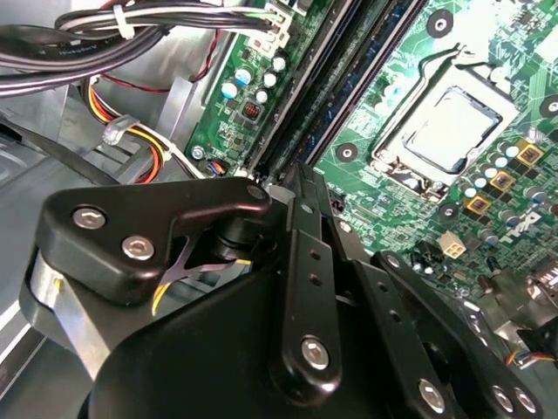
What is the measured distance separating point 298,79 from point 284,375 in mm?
132

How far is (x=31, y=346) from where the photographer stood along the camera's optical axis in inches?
6.17

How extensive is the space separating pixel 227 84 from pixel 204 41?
0.03m

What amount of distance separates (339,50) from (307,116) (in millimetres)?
35

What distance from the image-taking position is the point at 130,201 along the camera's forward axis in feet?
0.28

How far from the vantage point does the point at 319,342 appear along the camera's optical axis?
0.07m

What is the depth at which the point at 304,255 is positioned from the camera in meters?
0.09

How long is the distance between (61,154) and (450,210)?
0.675 feet

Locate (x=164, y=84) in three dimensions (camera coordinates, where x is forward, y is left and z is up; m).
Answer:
(0.195, 0.064, 0.069)

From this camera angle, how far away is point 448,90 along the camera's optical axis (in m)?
0.17

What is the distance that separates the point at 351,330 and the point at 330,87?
0.13m

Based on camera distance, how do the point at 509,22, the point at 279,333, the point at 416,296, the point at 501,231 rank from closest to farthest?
the point at 279,333 → the point at 416,296 → the point at 509,22 → the point at 501,231

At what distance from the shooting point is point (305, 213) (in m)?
0.12

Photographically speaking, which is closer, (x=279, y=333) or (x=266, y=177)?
(x=279, y=333)

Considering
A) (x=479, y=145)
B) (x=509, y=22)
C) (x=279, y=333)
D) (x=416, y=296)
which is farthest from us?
(x=479, y=145)

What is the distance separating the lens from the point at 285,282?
81 mm

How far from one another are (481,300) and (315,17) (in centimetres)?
21.8

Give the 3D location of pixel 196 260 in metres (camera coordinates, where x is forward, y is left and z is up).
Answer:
(0.107, 0.025, -0.017)

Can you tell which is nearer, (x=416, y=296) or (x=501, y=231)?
(x=416, y=296)

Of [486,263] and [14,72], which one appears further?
[486,263]

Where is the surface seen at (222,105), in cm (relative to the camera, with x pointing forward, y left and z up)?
(18.5, 3.0, 5.4)

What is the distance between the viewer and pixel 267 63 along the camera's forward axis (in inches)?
6.53

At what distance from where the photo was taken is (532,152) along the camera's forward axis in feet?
0.59
